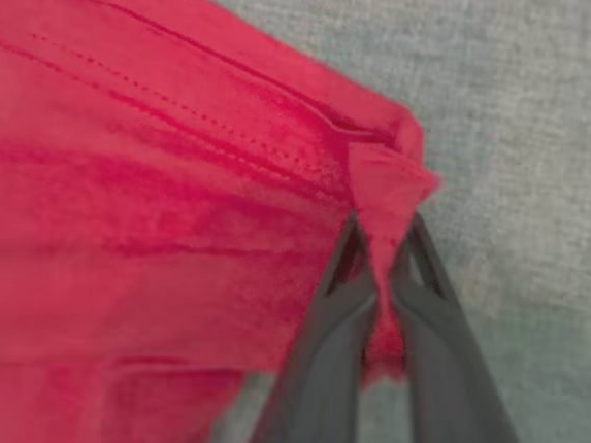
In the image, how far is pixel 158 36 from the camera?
0.381 feet

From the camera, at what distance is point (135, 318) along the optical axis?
124mm

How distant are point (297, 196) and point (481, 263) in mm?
42

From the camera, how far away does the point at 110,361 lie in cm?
12.6

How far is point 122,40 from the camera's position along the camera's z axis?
117mm

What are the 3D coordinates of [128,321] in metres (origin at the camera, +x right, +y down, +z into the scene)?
(-0.038, 0.023, 0.125)

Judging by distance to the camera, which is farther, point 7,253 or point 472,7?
point 7,253

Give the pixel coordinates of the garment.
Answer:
(13,194)

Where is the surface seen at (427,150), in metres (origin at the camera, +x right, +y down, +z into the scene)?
(0.028, -0.015, 0.104)

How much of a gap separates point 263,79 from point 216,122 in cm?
1.4

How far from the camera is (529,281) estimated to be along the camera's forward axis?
0.104 meters

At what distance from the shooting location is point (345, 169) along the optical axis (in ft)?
0.356

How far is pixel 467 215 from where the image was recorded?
0.105 meters

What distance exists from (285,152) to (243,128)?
0.011 metres

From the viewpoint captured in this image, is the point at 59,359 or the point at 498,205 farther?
the point at 59,359

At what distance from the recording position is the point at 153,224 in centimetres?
12.3

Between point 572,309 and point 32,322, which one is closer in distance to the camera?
point 572,309

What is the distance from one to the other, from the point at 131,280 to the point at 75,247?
16 mm
